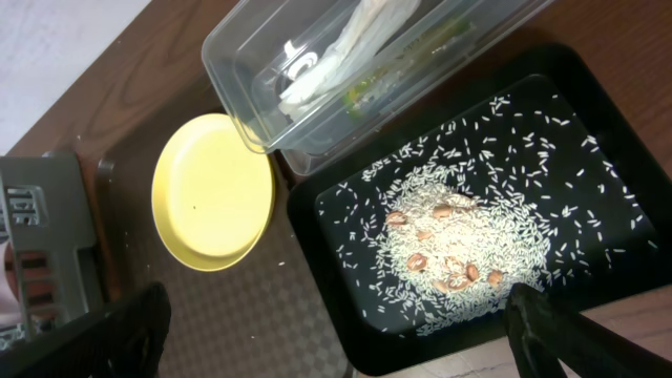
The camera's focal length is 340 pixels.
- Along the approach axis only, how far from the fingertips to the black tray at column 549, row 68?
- 0.218 metres
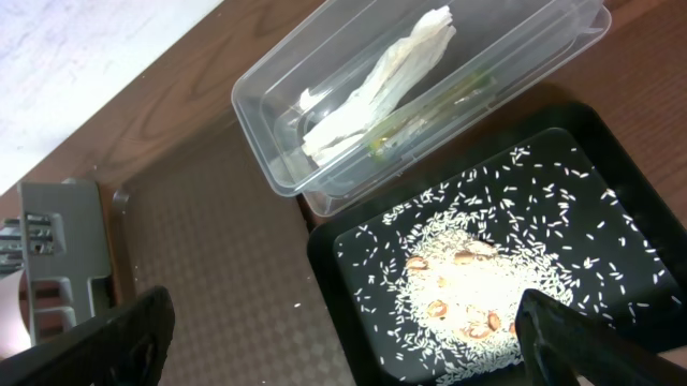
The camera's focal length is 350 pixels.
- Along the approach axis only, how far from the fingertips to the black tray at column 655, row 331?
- 0.118 metres
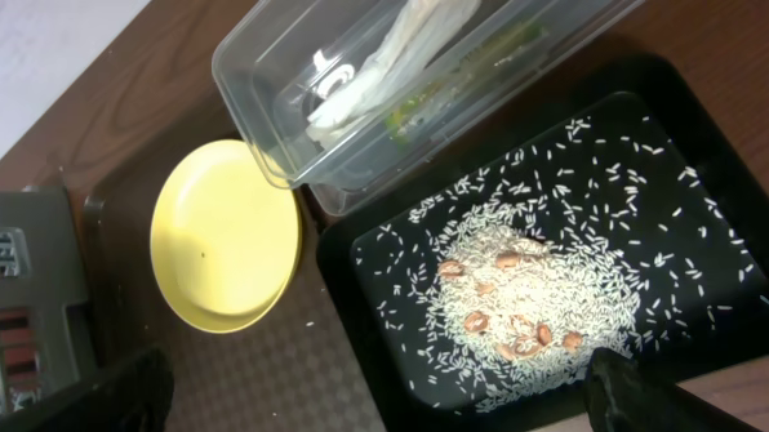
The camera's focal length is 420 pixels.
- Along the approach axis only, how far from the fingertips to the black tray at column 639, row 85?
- 0.219 metres
